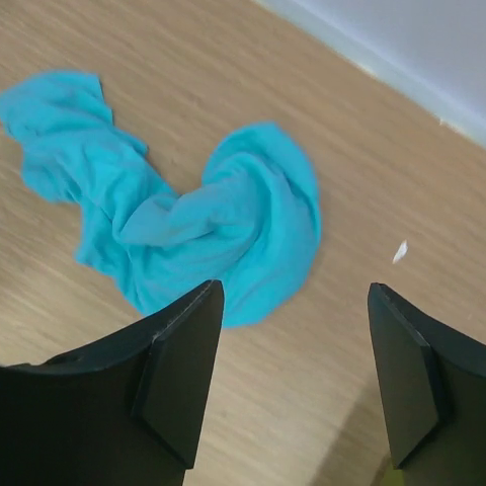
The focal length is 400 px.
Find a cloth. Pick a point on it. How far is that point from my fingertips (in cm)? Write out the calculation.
Where the fingertips would meet: pixel (292, 290), depth ≈ 14.9 cm
Cloth: pixel (245, 232), depth ≈ 43.1 cm
Forward = object depth - fingertip depth = 43.1 - 14.9 = 28.2 cm
Right of the fingertips ≈ -5.7 cm
Down from the fingertips ≈ -2.9 cm
Straight-line distance = sqrt(forward^2 + right^2 + down^2) = sqrt(28.2^2 + (-5.7)^2 + (-2.9)^2) = 28.9 cm
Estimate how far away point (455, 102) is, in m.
0.53
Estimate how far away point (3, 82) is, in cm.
45.0
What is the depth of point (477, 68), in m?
0.47
